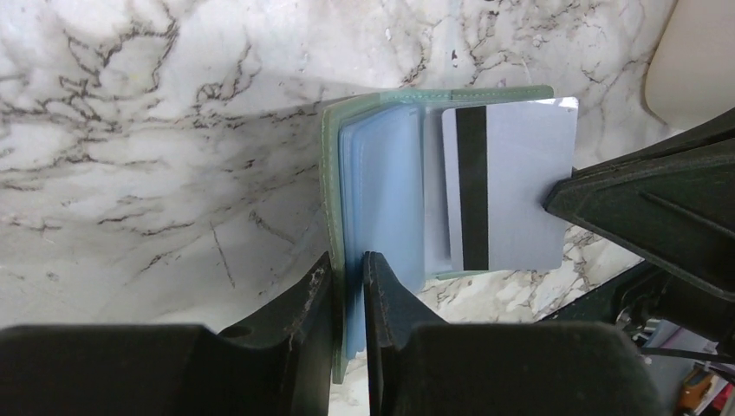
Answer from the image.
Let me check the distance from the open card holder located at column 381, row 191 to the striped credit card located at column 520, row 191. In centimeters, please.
The direct distance between the open card holder located at column 381, row 191 and the striped credit card located at column 520, row 191 works out to 6.7 centimeters.
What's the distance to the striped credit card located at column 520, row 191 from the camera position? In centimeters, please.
The depth of the striped credit card located at column 520, row 191 is 16.9 centimeters.
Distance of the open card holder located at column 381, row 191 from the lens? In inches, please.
The distance from the camera to the open card holder located at column 381, row 191 is 5.8 inches.
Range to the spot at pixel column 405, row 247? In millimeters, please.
The spot at pixel column 405, row 247 appears at a camera distance of 173 millimeters.
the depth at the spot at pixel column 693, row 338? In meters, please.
The spot at pixel column 693, row 338 is at a depth of 0.535 meters.
